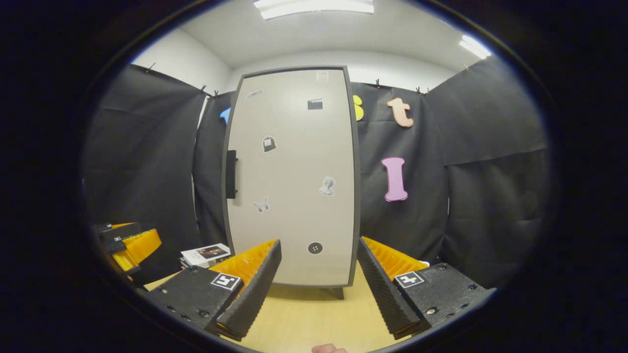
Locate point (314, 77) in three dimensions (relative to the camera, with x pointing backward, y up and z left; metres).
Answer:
(-0.410, 0.379, 0.002)

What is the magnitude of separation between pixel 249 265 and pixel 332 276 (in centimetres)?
42.0

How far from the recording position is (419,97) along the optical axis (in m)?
0.89

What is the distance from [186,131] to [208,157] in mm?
292

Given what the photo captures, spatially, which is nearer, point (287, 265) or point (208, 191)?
point (287, 265)

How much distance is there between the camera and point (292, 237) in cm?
40.3

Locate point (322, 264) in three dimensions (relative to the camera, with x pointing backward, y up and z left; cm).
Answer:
(-40.1, -28.3, -2.1)

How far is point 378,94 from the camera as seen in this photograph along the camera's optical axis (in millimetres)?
994

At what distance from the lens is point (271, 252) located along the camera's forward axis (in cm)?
12.1

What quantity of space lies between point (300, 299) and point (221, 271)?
60.3 centimetres

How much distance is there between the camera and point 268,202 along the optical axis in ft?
1.33

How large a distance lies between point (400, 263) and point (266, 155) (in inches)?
15.84

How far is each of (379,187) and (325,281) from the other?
2.487 ft

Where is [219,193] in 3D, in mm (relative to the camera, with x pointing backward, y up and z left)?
(-930, -106, 656)

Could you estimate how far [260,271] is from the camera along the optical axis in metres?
0.09

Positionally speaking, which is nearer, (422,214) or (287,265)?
(287,265)

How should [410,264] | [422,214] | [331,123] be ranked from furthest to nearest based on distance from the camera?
[422,214] > [331,123] > [410,264]

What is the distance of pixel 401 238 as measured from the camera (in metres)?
0.95

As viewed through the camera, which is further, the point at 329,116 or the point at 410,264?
the point at 329,116

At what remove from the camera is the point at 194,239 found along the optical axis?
2.586 feet

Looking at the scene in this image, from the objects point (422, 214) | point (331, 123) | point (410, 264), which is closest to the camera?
point (410, 264)

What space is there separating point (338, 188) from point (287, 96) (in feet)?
1.13

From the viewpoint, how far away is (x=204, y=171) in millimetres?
937
